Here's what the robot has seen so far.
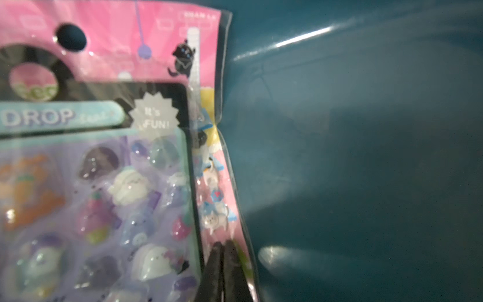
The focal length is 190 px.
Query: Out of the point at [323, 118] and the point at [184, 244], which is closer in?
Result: The point at [323, 118]
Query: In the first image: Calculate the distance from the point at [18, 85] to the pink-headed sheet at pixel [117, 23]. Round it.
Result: 0.04m
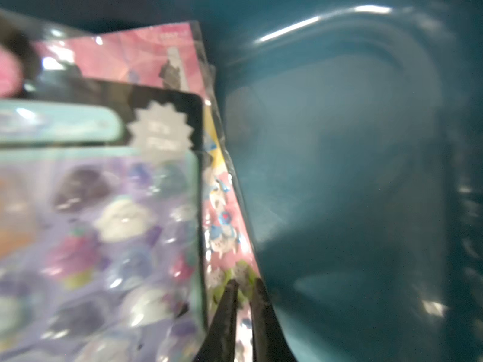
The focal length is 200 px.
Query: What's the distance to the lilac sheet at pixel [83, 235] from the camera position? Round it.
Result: 0.07m
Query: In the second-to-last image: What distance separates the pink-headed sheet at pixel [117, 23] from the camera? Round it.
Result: 0.07m
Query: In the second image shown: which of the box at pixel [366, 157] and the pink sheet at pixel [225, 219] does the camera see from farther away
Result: The pink sheet
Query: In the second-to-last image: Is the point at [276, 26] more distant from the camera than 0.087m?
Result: No
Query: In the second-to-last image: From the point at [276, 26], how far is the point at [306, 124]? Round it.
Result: 0.03m
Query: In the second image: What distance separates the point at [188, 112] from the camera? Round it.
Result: 0.09m
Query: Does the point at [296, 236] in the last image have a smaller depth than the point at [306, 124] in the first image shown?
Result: No
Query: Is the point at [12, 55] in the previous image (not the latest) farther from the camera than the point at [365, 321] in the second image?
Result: No
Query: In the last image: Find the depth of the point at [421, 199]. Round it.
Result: 0.07m
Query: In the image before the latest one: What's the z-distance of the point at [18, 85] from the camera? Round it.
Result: 0.06m
